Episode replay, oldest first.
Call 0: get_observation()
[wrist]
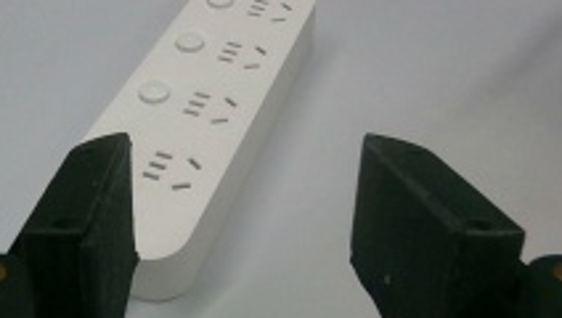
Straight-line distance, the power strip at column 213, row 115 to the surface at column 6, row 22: 188 millimetres.
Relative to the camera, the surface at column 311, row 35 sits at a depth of 347 millimetres.
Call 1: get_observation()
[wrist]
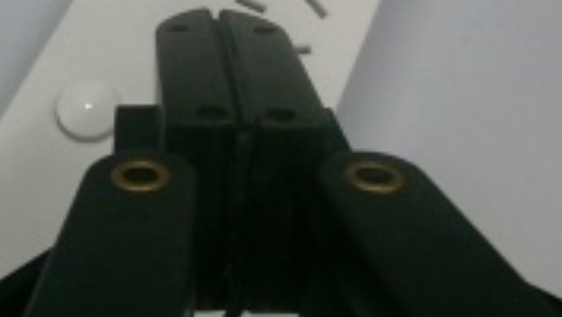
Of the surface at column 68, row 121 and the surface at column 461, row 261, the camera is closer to the surface at column 461, row 261.
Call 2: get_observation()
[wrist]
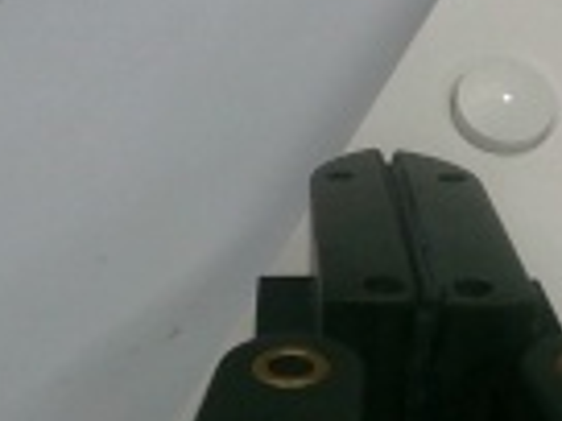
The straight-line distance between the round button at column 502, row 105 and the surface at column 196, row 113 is 62 millimetres.
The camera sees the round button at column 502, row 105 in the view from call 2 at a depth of 131 millimetres.
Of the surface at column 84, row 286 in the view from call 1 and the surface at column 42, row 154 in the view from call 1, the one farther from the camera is the surface at column 42, row 154 in the view from call 1.
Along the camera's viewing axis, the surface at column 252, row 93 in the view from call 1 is 90 millimetres out.
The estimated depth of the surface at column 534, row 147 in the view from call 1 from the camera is 206 millimetres.
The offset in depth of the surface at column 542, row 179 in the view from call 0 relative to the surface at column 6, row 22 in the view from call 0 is -68 millimetres.
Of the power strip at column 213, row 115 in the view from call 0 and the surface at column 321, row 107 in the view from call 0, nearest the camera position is the power strip at column 213, row 115 in the view from call 0.
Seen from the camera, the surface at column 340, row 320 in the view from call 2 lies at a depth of 80 millimetres.
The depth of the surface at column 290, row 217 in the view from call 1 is 86 millimetres.
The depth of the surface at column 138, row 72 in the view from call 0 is 289 millimetres.
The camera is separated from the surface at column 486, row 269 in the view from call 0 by 81 millimetres.
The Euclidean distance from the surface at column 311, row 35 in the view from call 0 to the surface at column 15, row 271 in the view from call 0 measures 293 millimetres.
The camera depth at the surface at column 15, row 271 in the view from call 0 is 72 millimetres.
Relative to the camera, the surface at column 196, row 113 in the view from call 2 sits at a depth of 170 millimetres.
